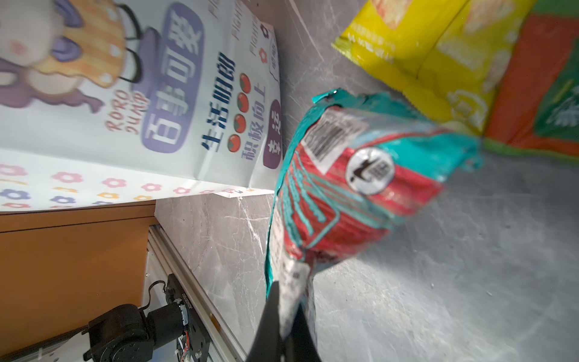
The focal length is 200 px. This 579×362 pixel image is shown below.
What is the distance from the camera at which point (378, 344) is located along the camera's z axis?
173 mm

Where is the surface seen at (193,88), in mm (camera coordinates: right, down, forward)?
(-62, -56, 141)

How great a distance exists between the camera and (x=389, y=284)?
6.61 inches

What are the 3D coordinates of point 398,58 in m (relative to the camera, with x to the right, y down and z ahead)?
(0.083, -0.079, 0.146)

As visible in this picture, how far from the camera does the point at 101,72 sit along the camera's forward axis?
10.7 centimetres

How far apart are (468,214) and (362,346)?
0.139 metres

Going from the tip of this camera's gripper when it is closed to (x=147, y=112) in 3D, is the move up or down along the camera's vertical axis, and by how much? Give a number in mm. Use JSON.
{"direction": "up", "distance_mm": 87}

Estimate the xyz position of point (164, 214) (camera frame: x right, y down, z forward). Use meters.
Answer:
(-0.322, 0.100, 0.552)

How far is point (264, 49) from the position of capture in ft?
0.635

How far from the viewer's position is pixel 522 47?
105mm

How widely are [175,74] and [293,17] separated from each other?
0.187 meters

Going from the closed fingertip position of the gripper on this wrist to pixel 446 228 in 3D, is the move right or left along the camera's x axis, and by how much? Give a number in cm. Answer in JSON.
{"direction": "right", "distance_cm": 11.6}

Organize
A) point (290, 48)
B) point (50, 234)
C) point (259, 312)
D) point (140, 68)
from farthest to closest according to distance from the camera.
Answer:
point (50, 234) > point (259, 312) > point (290, 48) > point (140, 68)

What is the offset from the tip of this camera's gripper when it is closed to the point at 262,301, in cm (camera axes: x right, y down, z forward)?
(-2.7, 10.9, 18.1)

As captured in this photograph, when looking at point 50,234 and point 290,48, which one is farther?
point 50,234

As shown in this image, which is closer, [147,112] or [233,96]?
[147,112]

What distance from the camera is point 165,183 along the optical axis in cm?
15.6

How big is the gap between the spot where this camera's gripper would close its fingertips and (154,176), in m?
0.117

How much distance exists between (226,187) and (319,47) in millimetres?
172

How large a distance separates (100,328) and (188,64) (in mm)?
438

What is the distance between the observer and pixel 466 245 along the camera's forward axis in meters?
0.136

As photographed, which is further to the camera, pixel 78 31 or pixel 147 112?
pixel 147 112

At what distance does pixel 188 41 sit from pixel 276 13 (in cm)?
18.7

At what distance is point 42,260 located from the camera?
49.0 cm

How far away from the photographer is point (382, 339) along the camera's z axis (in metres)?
0.171

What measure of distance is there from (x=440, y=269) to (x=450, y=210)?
41 millimetres

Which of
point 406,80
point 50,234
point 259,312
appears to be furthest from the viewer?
point 50,234
